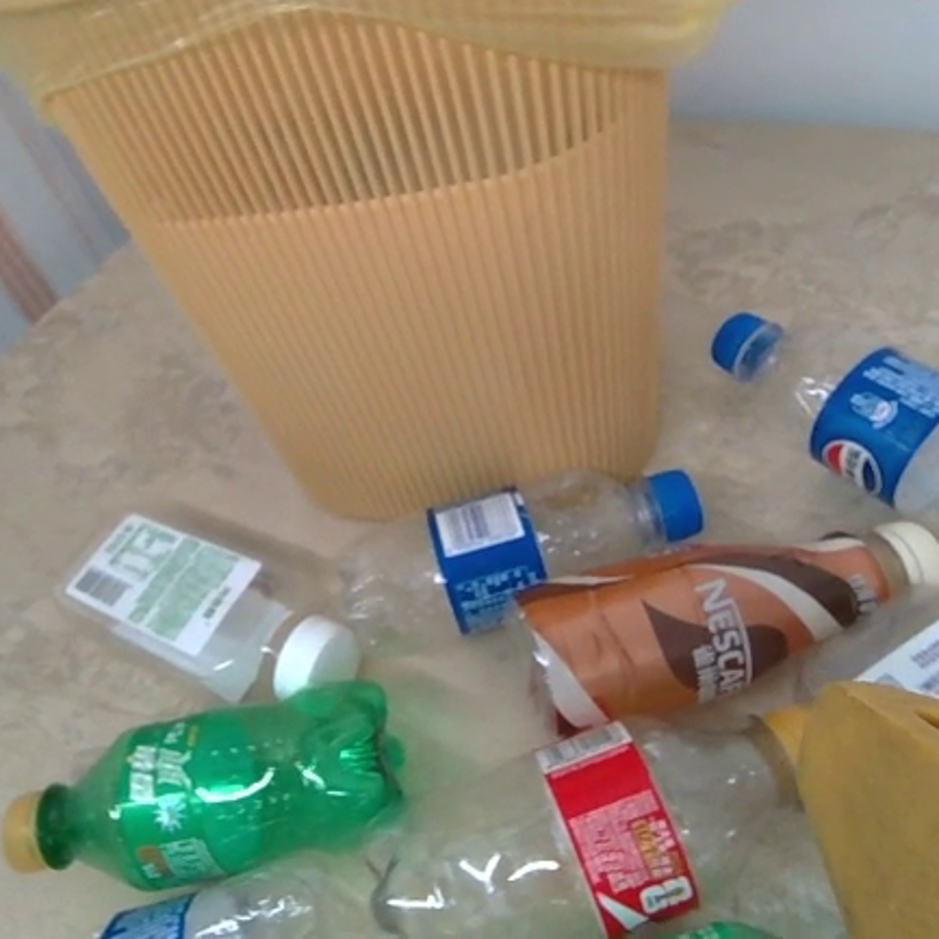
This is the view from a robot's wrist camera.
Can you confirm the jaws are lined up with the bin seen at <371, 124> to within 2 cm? Nope.
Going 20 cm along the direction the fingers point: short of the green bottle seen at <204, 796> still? Nope.
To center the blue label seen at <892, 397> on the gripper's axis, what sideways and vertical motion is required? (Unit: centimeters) Right by 20.6 cm, down by 7.5 cm.
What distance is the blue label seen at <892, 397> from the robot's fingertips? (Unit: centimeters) Approx. 32.6 cm.
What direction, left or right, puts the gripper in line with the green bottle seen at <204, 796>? Left.
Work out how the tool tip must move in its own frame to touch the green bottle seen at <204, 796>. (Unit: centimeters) Left by 6.2 cm, down by 19.0 cm, forward by 14.3 cm.
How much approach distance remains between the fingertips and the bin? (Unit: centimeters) Approx. 20.3 cm.
